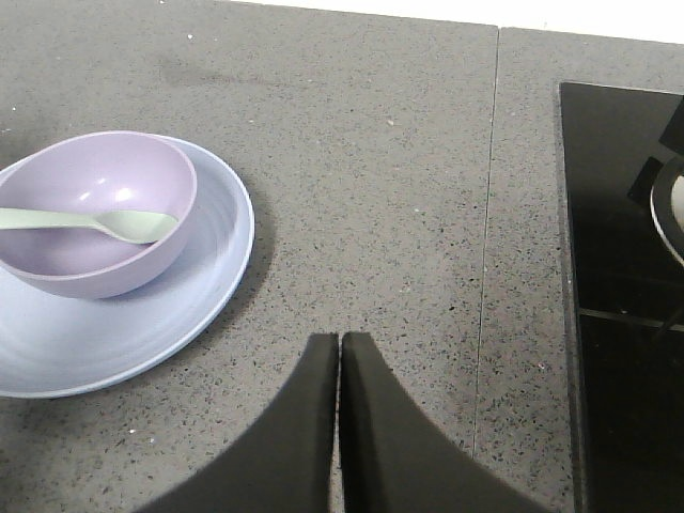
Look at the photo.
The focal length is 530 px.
**Question:** At what distance from the camera does pixel <395, 314> appear?
**Answer:** Approx. 14.1 inches.

**Question:** From where this photo was taken, how far away is pixel <27, 59>?
**Answer:** Approx. 23.1 inches.

**Question:** Report the depth value at pixel <352, 280>.
**Answer:** Approx. 14.8 inches.

**Question:** Determine the distance from pixel <508, 236> to pixel <352, 280>.
**Answer:** Approx. 4.9 inches.

**Question:** closest to cam between pixel <461, 376> and pixel <508, 236>?
**Answer:** Pixel <461, 376>.

**Question:** Pixel <76, 235> — depth?
**Answer:** Approx. 15.4 inches.

